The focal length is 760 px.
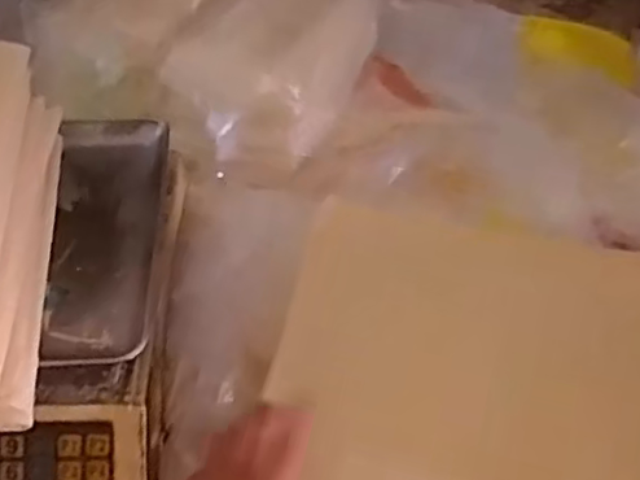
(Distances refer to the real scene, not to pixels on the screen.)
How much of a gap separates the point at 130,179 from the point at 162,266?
0.240 ft

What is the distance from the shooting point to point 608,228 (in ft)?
2.214

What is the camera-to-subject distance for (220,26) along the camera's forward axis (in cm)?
67.7

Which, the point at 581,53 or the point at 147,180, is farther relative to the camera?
the point at 581,53

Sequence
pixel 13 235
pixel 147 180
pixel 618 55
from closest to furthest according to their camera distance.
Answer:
pixel 13 235 → pixel 147 180 → pixel 618 55

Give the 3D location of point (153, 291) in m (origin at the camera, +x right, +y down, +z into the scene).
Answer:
(-0.118, 0.036, 0.535)

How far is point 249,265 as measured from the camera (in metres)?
0.646

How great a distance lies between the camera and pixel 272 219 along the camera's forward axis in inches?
26.42

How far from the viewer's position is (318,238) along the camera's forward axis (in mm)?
665

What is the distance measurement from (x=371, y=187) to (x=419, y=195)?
0.146 feet

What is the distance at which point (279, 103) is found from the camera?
65.4 centimetres

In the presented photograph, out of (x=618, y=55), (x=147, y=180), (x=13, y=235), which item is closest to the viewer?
(x=13, y=235)

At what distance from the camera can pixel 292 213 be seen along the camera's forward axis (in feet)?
2.221

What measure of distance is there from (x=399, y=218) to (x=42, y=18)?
1.378 ft

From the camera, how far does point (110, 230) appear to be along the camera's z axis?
1.808ft

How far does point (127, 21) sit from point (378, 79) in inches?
10.58

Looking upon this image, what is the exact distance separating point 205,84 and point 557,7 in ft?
1.872

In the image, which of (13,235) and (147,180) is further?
(147,180)

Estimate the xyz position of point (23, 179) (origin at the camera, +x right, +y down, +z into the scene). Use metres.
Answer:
(-0.199, -0.041, 0.509)

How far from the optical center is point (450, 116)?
0.769 metres

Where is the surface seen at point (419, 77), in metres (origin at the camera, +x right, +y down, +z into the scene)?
(0.105, -0.173, 0.810)

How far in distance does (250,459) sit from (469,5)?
670 millimetres
